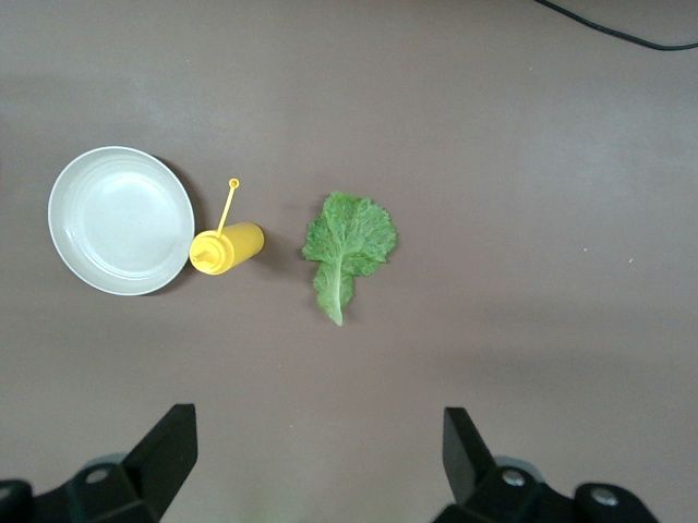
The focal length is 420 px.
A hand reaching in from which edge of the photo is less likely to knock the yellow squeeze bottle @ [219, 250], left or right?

right

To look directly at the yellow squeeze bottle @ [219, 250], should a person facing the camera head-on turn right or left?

right

